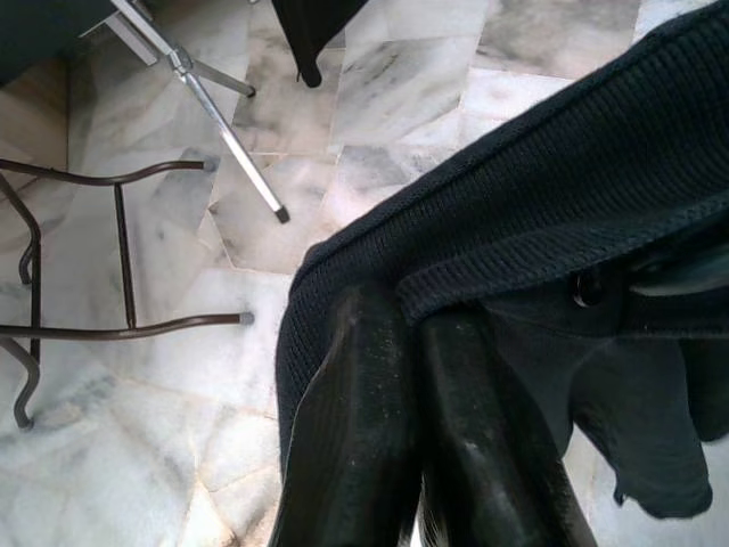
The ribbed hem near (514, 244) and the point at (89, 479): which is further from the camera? The point at (89, 479) sits farther back.
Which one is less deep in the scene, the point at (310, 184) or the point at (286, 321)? The nearer one is the point at (286, 321).
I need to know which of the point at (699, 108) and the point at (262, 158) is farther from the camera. The point at (262, 158) is more distant.
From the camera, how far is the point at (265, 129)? Roughly 1.119 metres from the viewpoint.
